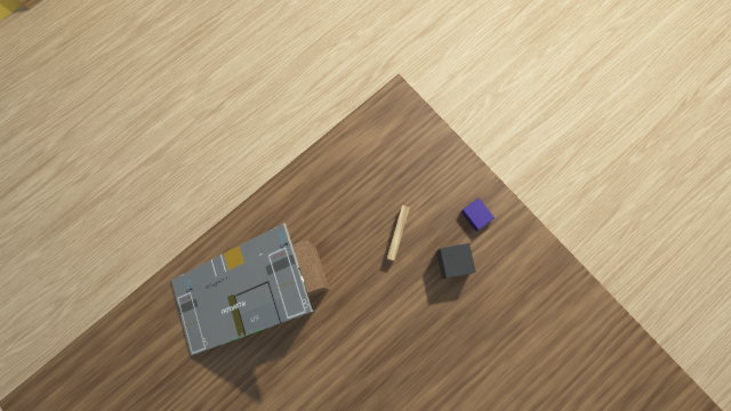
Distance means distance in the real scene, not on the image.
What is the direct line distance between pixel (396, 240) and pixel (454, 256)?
About 8.8 centimetres.
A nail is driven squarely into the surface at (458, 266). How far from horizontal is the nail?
About 90 degrees.
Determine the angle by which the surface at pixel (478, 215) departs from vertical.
About 89 degrees.
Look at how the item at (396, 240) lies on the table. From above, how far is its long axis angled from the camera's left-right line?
About 73 degrees.
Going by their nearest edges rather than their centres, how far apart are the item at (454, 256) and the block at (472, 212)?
About 3.0 centimetres.
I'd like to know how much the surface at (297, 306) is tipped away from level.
About 33 degrees.
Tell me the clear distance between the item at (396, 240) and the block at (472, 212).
About 8.0 centimetres.
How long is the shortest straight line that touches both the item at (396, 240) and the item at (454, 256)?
About 5.8 centimetres.
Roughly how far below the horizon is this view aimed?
About 79 degrees.
